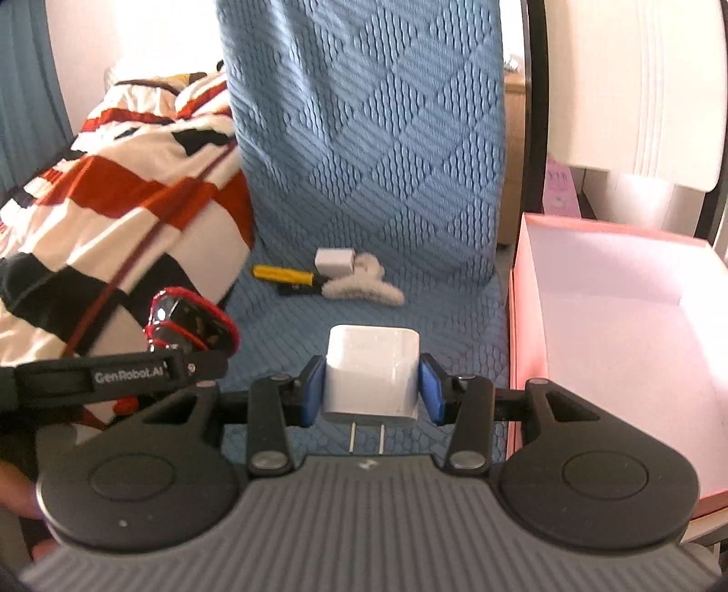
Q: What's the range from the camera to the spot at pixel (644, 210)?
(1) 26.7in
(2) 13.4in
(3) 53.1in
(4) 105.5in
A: 1
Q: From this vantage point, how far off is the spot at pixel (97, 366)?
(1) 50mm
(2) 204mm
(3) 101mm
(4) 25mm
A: 3
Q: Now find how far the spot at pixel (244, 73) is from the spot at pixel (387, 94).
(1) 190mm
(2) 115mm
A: 1
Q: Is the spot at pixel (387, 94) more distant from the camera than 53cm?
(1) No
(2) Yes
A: 1
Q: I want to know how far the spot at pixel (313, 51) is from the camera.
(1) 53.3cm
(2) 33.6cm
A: 2
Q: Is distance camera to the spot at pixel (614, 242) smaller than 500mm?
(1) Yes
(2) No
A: 1
